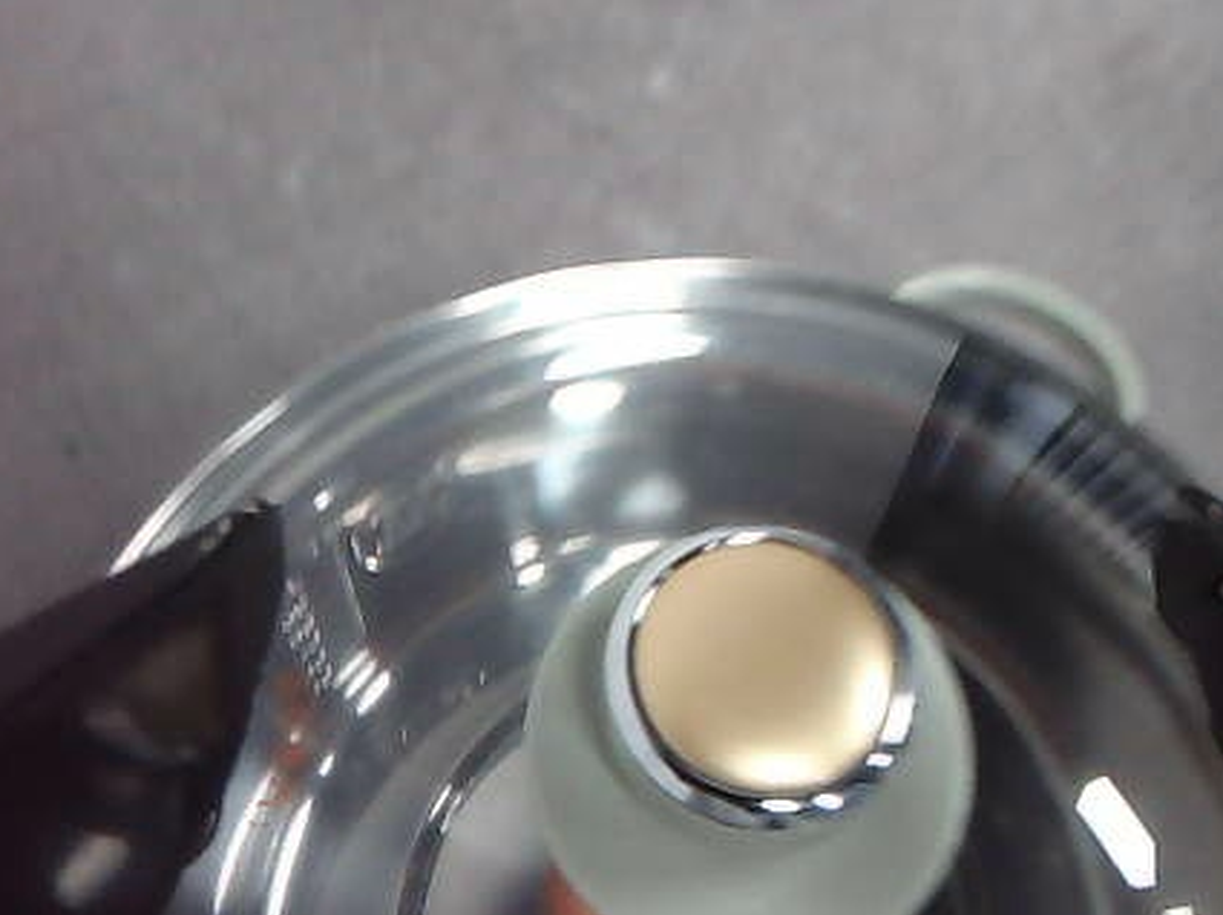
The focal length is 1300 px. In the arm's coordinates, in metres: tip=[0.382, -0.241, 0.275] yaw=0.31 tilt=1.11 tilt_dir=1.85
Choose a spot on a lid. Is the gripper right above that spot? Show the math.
Lid: pixel (522, 444)
Spot straight below the gripper: (706, 796)
Offset right in the image ≈ -0.040 m
Offset up in the image ≈ 0.103 m
Image right, in the arm's axes = (cos(yaw), sin(yaw)) = (cos(0.31), sin(0.31)) = (0.952, 0.305)
Image up, in the arm's axes = (-sin(yaw), cos(yaw)) = (-0.305, 0.952)
Move = offset right · image right + offset up · image up = -0.040 · (0.952, 0.305) + 0.103 · (-0.305, 0.952) = (-0.069, 0.086) m
Target = tip + move = (0.382, -0.241) + (-0.069, 0.086) = (0.313, -0.155) m
Length of the move = √((-0.069)² + 0.086²) = 0.110 m
Lined up (within 0.02 m)? 0.110 ≥ 0.02, so no
